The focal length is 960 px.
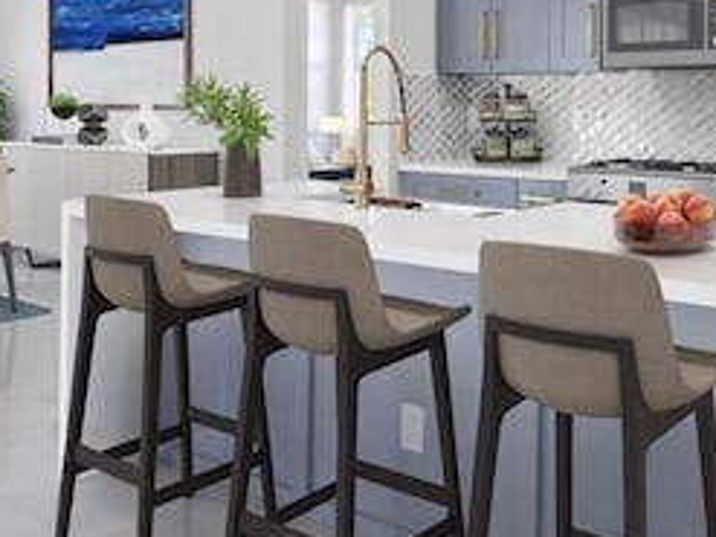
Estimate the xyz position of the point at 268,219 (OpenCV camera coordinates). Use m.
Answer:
(-0.18, -0.11, 2.16)

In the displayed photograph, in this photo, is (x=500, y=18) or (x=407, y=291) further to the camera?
(x=500, y=18)

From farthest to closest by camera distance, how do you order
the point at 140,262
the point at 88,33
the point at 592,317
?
the point at 88,33 > the point at 140,262 > the point at 592,317

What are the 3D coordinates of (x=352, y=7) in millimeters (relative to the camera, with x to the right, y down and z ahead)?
(-30, -1862, 6814)

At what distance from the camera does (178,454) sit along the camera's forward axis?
11.6 ft

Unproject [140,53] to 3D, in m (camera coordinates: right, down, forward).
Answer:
(-1.54, -1.58, 7.26)

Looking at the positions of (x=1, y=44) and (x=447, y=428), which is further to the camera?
(x=1, y=44)

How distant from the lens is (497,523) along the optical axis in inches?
99.4

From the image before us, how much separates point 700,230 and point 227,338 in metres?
1.75

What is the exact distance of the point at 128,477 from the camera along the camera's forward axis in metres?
2.73

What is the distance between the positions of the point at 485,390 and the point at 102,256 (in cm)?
135

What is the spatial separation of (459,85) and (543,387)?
4123 millimetres

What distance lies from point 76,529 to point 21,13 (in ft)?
20.7

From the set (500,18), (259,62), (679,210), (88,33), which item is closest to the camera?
(679,210)

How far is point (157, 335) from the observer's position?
8.60 ft

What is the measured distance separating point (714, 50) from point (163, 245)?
111 inches

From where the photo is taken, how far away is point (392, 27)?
17.0ft

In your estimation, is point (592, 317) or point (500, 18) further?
point (500, 18)

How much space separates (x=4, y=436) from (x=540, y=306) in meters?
2.88

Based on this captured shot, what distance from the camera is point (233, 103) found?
325 cm

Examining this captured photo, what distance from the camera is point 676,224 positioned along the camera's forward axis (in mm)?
1969

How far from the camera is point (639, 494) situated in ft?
5.21

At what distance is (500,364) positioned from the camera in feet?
5.82
